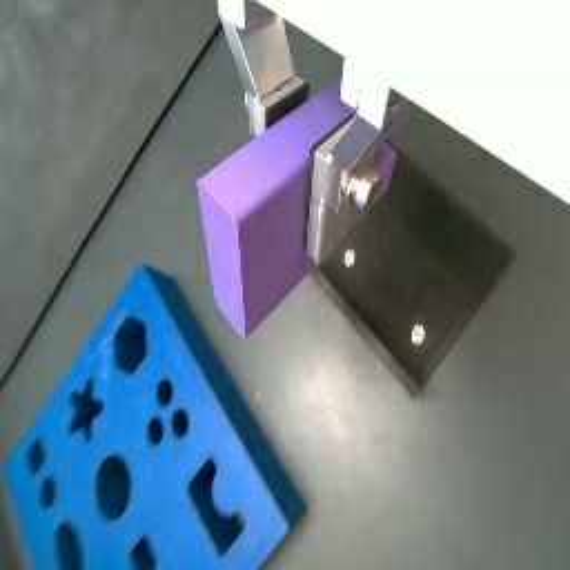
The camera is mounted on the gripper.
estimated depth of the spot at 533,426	25.4 centimeters
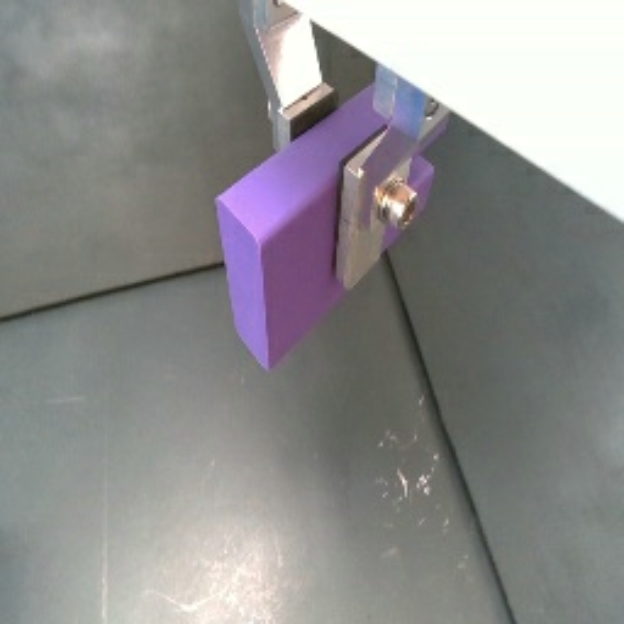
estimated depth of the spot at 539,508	23.3 centimeters
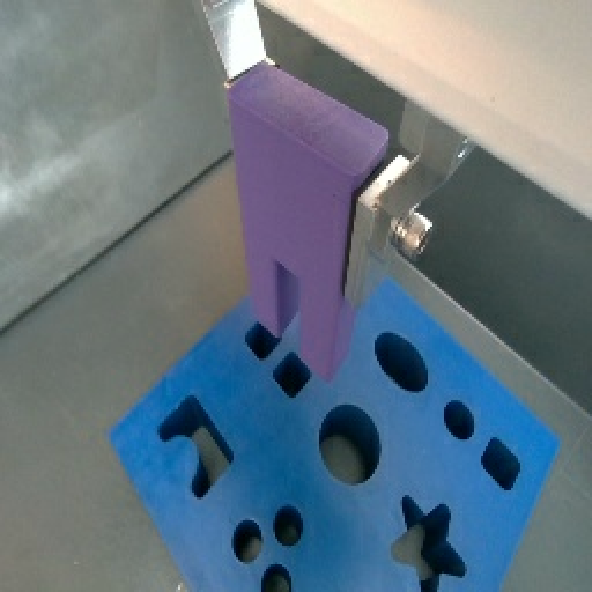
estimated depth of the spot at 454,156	9.1 centimeters
